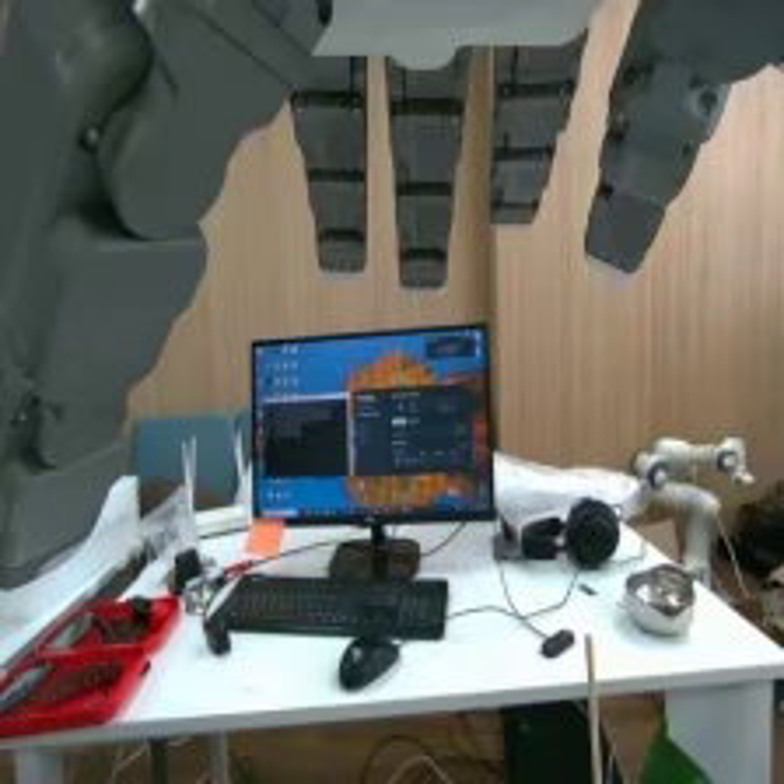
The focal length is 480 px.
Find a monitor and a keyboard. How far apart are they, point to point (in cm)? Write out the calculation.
Monitor: at (376, 432), depth ≈ 107.9 cm
Keyboard: at (274, 607), depth ≈ 92.2 cm
Gap in the image plane ≈ 30.9 cm
Depth gap = 107.9 − 92.2 = 15.7 cm
Straight-line distance = √(gap in the image plane² + depth gap²) = √(30.9² + 15.7²) = 34.7 cm
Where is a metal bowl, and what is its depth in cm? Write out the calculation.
Position in the image: (659, 600)
Opposite edges: (628, 600), (694, 600)
Apparent span = 694 − 628 = 66 px
True span ≈ 10.8 cm
Depth = focal length × true span / apparent span = 480 × 10.8 / 66 = 78.5 cm
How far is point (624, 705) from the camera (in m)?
1.812
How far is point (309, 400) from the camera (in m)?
1.101
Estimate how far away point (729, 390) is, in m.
2.785
